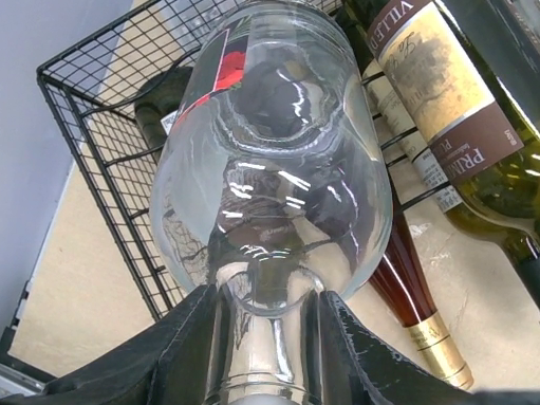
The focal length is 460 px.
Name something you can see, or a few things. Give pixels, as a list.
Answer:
- clear wine bottle (272, 165)
- black wire wine rack (103, 144)

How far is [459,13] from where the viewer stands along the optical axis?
22.5cm

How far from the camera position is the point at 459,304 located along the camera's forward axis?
38.1 cm

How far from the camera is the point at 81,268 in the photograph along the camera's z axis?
0.451m

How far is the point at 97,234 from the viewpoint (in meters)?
0.450

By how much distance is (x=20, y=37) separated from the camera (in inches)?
15.69

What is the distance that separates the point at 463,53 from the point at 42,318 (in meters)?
0.438

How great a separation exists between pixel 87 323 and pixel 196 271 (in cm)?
33.2

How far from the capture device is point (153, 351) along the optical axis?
3.53 inches

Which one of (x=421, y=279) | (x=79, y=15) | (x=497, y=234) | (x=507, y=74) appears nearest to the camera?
(x=507, y=74)

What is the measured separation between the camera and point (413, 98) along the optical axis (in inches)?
9.74

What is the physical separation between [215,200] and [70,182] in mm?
348

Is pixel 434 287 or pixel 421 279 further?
pixel 434 287

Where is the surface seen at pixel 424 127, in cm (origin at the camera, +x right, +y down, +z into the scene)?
(8.6, -4.2, 25.1)

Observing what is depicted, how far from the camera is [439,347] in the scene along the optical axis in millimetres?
334

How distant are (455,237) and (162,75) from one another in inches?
10.96

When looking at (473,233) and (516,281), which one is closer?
(473,233)

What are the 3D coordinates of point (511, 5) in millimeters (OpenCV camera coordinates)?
(126, -102, 232)
